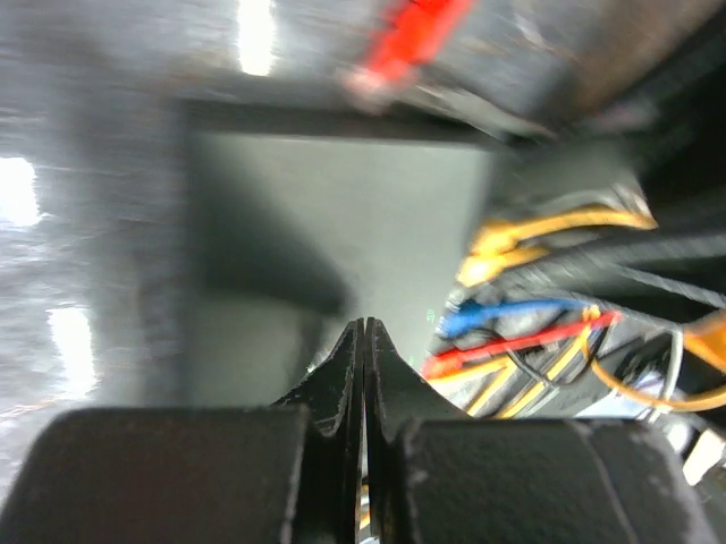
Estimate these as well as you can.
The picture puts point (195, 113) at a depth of 0.113 m.
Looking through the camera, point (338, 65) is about 0.126 m away.
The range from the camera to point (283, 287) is 0.128 m.
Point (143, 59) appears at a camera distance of 0.101 m.
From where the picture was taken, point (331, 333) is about 0.150 m away.
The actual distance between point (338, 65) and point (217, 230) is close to 0.060 m.
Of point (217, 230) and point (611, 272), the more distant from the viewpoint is point (611, 272).
